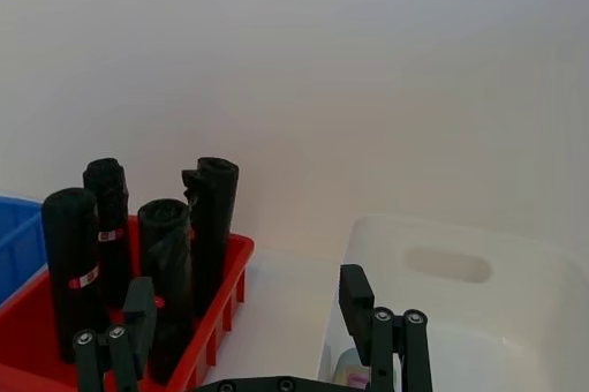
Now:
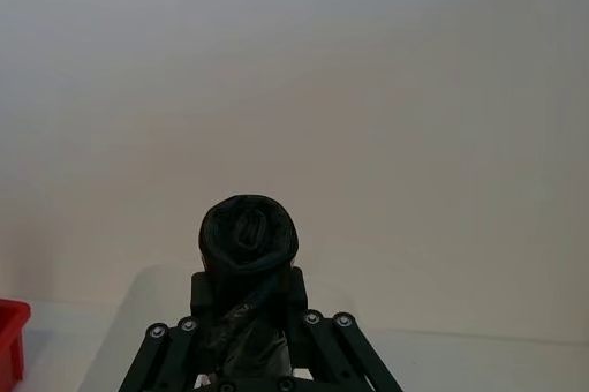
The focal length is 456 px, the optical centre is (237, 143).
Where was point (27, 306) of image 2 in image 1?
[251, 241]
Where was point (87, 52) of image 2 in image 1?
[309, 19]
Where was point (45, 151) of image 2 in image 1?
[262, 110]
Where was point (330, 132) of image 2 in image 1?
[556, 97]
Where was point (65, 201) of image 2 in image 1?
[274, 155]
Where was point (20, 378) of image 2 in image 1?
[241, 301]
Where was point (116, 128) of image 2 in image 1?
[330, 90]
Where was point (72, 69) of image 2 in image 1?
[294, 35]
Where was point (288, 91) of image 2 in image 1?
[512, 55]
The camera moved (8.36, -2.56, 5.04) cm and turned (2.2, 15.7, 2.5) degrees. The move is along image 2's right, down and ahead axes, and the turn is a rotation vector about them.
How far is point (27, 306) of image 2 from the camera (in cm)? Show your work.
Same point in image 1: (251, 241)
Lens distortion: small
With the camera's turn undone = (251, 241) rotated by (-2.2, -15.7, -2.5) degrees = (128, 265)
Parallax in x = 128 - 27 = 101 px
Pixels from centre = 128 - 237 = -109 px
Depth = (focal length * move right - pixels from centre * move ahead) / parallax = (456 * 8.36 - (-109) * 5.04) / 101 = (3812.16 - (-549.36)) / 101 = 4361.52 / 101 = 43.2 cm
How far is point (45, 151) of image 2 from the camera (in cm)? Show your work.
Same point in image 1: (262, 110)
Lens distortion: small
With the camera's turn undone = (262, 110) rotated by (-2.2, -15.7, -2.5) degrees = (134, 129)
Parallax in x = 134 - 45 = 89 px
Pixels from centre = 134 - 237 = -103 px
Depth = (focal length * move right - pixels from centre * move ahead) / parallax = (456 * 8.36 - (-103) * 5.04) / 89 = (3812.16 - (-519.12)) / 89 = 4331.28 / 89 = 48.7 cm
